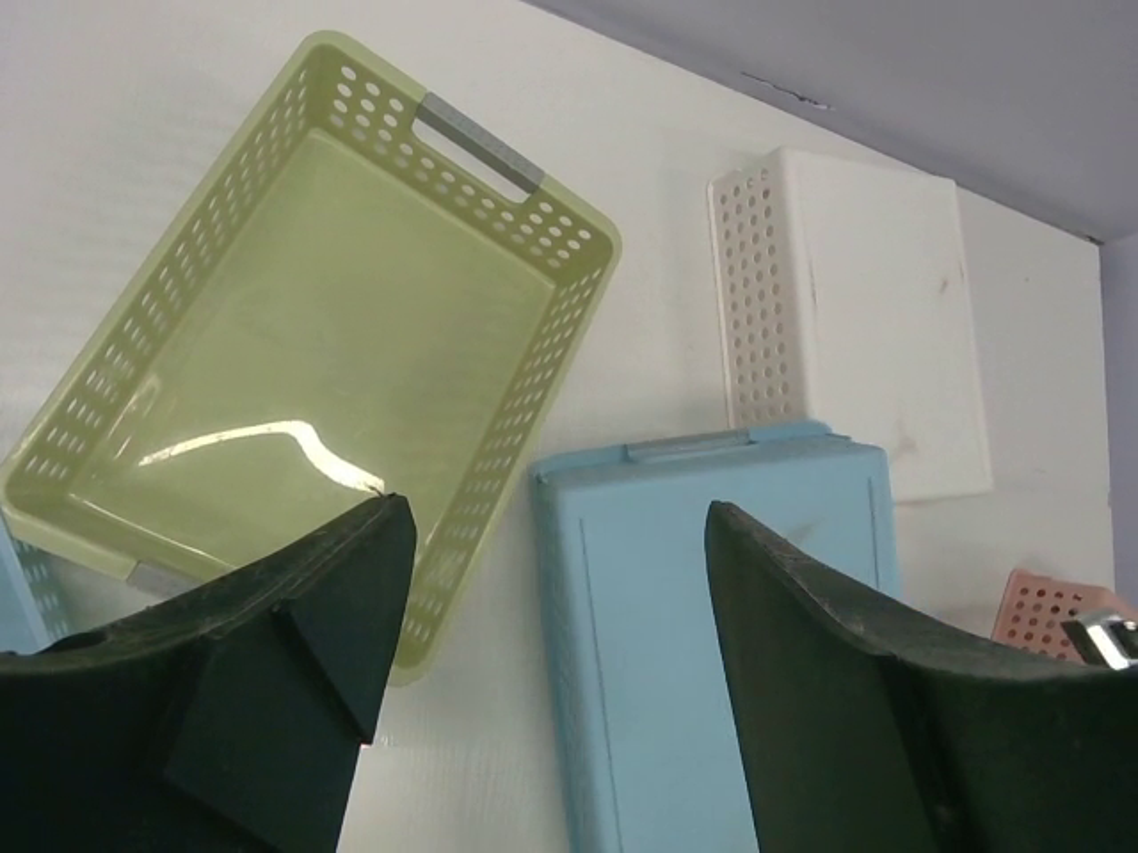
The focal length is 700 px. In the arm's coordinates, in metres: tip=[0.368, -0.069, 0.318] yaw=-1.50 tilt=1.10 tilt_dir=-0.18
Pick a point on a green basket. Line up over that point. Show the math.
Green basket: at (349, 324)
Where the gripper would land: (356, 527)
Error right in the picture ≈ -0.011 m
Error up in the picture ≈ 0.127 m
Picture right, in the arm's axes = (cos(yaw), sin(yaw)) = (cos(-1.50), sin(-1.50)) = (0.071, -0.997)
Picture up, in the arm's axes = (-sin(yaw), cos(yaw)) = (0.997, 0.071)
Move = error right × picture right + error up × picture up = -0.011 × (0.071, -0.997) + 0.127 × (0.997, 0.071) = (0.126, 0.020) m
New position = tip + move = (0.368, -0.069) + (0.126, 0.020) = (0.494, -0.049) m
Length of the move = √(0.126² + 0.020²) = 0.128 m
Lined up before the move (within 0.02 m)? 0.128 ≥ 0.02, so no
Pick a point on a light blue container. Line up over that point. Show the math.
Light blue container: at (646, 727)
Where the gripper would land: (356, 527)
Error right in the picture ≈ 0.142 m
Error up in the picture ≈ -0.107 m
Picture right, in the arm's axes = (cos(yaw), sin(yaw)) = (cos(-1.50), sin(-1.50)) = (0.071, -0.997)
Picture up, in the arm's axes = (-sin(yaw), cos(yaw)) = (0.997, 0.071)
Move = error right × picture right + error up × picture up = 0.142 × (0.071, -0.997) + (-0.107) × (0.997, 0.071) = (-0.097, -0.149) m
New position = tip + move = (0.368, -0.069) + (-0.097, -0.149) = (0.271, -0.218) m
Length of the move = √((-0.097)² + (-0.149)²) = 0.178 m
Lined up before the move (within 0.02 m)? 0.178 ≥ 0.02, so no
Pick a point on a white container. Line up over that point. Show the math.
White container: at (840, 253)
Where the gripper would land: (356, 527)
Error right in the picture ≈ 0.321 m
Error up in the picture ≈ 0.204 m
Picture right, in the arm's axes = (cos(yaw), sin(yaw)) = (cos(-1.50), sin(-1.50)) = (0.071, -0.997)
Picture up, in the arm's axes = (-sin(yaw), cos(yaw)) = (0.997, 0.071)
Move = error right × picture right + error up × picture up = 0.321 × (0.071, -0.997) + 0.204 × (0.997, 0.071) = (0.226, -0.306) m
New position = tip + move = (0.368, -0.069) + (0.226, -0.306) = (0.594, -0.375) m
Length of the move = √(0.226² + (-0.306)²) = 0.380 m
Lined up before the move (within 0.02 m)? 0.380 ≥ 0.02, so no
